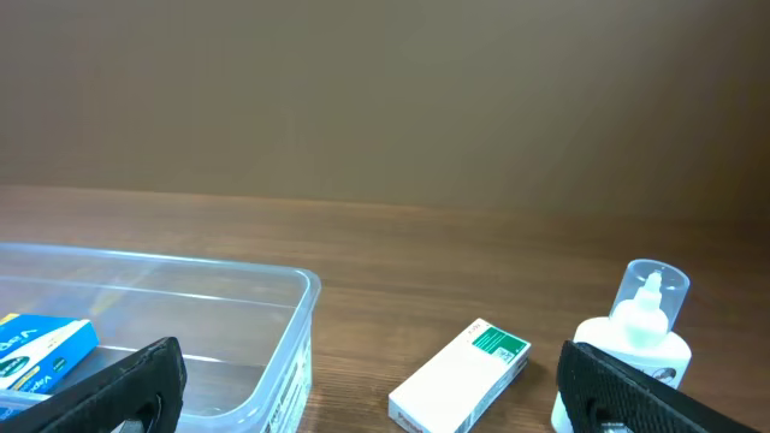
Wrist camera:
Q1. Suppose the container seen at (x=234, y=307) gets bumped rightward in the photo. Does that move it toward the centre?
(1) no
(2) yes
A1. 2

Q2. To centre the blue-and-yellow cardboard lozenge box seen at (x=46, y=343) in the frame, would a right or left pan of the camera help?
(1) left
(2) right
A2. 1

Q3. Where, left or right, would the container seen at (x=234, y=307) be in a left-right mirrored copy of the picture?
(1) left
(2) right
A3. 2

